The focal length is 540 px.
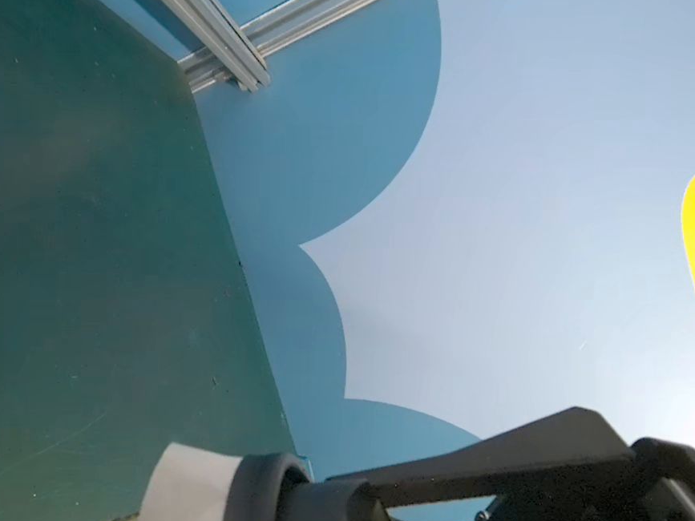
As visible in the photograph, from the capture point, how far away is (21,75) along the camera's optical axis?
301mm

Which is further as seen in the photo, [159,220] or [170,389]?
[159,220]

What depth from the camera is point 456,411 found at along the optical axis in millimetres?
681

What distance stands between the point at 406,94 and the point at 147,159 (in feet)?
1.105

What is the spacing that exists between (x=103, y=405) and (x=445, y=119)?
19.73 inches

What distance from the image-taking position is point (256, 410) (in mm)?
536

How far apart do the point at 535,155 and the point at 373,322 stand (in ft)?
0.802

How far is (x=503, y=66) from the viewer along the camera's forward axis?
658 mm

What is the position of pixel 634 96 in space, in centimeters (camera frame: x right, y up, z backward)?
(28.0, 15.1, -65.0)

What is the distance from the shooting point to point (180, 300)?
43.1 cm

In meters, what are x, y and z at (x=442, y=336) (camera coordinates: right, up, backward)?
(0.106, -0.090, -0.678)

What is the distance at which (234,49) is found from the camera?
0.599 m

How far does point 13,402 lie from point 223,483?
0.639ft

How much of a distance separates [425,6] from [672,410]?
1.616 feet

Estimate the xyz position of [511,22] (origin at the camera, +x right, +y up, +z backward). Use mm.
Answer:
(162, 232, -656)

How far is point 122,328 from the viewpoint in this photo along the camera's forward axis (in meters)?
0.334

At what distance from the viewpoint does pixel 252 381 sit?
54.5cm

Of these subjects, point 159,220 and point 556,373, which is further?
point 556,373

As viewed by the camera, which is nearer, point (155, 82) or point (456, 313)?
point (155, 82)

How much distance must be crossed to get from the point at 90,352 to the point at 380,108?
470 millimetres

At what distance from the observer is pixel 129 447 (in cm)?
30.6

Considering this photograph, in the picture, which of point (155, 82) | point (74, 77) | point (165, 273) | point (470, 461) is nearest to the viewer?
point (470, 461)

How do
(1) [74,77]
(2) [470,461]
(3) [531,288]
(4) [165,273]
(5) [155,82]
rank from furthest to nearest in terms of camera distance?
(3) [531,288], (5) [155,82], (4) [165,273], (1) [74,77], (2) [470,461]
